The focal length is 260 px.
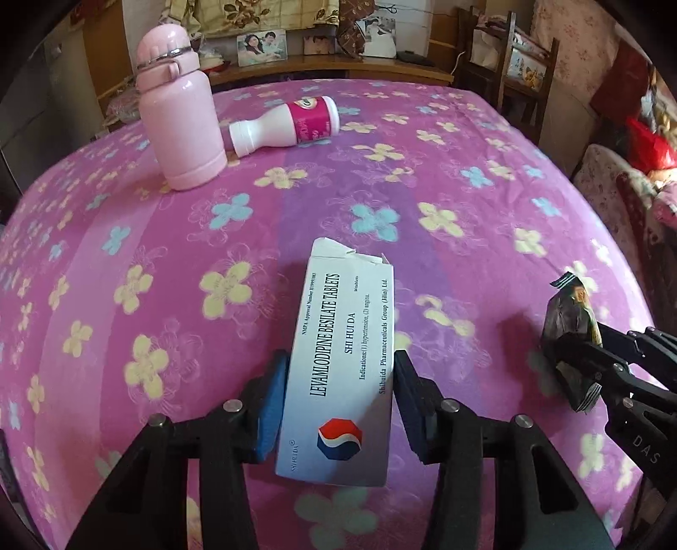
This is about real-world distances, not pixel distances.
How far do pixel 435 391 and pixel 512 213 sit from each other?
0.666 ft

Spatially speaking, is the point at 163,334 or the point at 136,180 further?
the point at 136,180

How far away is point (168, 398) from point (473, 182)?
301mm

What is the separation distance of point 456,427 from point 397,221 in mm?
147

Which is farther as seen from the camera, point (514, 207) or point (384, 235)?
point (514, 207)

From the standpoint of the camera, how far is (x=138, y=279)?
151 millimetres

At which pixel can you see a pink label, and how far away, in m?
[312, 120], 0.210 m

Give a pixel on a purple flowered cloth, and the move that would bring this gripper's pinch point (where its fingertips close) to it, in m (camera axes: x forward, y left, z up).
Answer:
(423,169), offset (0.092, -0.083, 0.151)

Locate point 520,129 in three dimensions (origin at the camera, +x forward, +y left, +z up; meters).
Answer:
(0.896, -0.944, 0.835)

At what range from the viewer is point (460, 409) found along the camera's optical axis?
72 millimetres

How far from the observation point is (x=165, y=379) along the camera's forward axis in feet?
0.38

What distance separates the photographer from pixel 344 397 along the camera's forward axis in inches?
3.92

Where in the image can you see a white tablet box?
(343, 360)

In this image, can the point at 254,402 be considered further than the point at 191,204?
No

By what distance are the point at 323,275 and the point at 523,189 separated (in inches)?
10.20

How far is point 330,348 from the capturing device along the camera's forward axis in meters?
0.11

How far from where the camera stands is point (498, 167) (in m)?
0.24

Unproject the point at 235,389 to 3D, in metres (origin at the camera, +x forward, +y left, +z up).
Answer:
(0.117, 0.052, -0.050)

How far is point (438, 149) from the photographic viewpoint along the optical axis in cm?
25.0

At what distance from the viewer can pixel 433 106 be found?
0.35 meters

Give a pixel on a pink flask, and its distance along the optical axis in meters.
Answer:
(178, 106), 0.137 meters

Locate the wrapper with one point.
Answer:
[569, 326]
